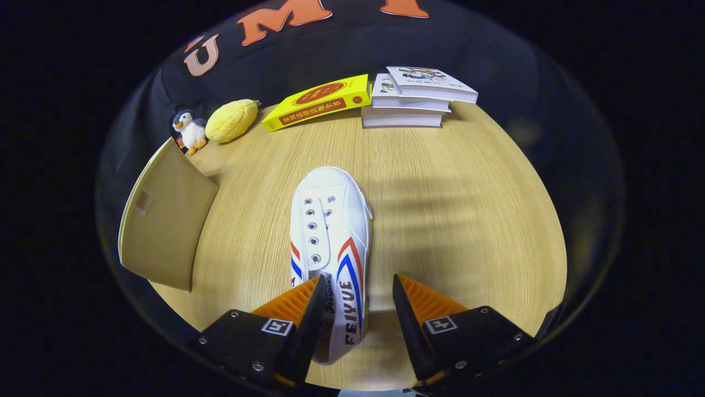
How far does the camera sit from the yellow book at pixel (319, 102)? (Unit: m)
The yellow book at pixel (319, 102) lies at roughly 0.310 m from the camera.
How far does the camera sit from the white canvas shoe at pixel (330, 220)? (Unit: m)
The white canvas shoe at pixel (330, 220) lies at roughly 0.164 m from the camera.
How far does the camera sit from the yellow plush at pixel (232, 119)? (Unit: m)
The yellow plush at pixel (232, 119) lies at roughly 0.347 m from the camera.
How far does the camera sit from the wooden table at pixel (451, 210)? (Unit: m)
The wooden table at pixel (451, 210) lies at roughly 0.192 m from the camera.
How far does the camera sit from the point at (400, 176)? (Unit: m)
The point at (400, 176) lies at roughly 0.234 m from the camera.
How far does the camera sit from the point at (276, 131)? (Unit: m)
The point at (276, 131) lies at roughly 0.385 m from the camera.
